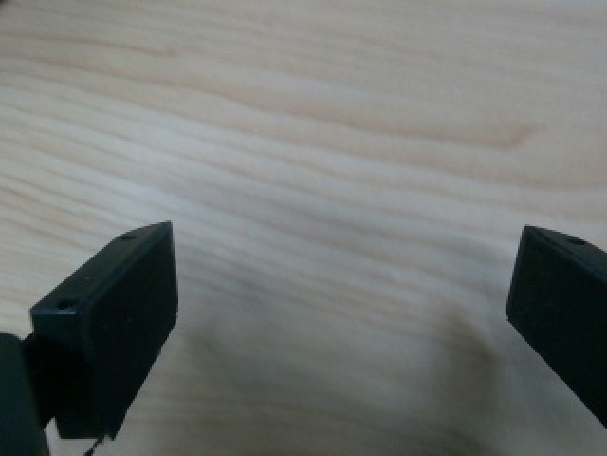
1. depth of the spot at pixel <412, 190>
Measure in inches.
Maybe 5.2in.
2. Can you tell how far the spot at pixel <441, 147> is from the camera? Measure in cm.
Roughly 14.0cm from the viewpoint.
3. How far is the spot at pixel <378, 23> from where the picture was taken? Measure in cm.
17.0cm or so.
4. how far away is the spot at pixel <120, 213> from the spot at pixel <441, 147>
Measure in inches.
Straight line: 4.2in.
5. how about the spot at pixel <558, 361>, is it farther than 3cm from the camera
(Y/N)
Y
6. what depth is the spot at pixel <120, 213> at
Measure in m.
Somewhere near 0.126m.
